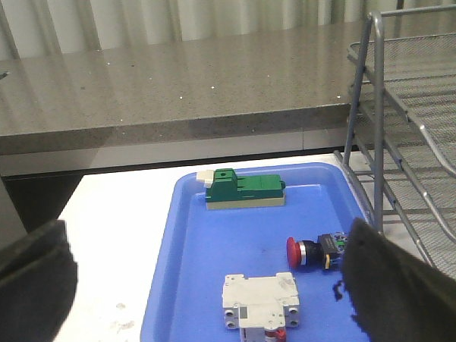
The image puts the rack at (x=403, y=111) at a depth of 14.4 inches.
The left/right displacement of the rack relative to the tool tip is 7.4 inches to the right.
The gripper's remaining advance to be level with the blue tray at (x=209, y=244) is 13.1 inches.
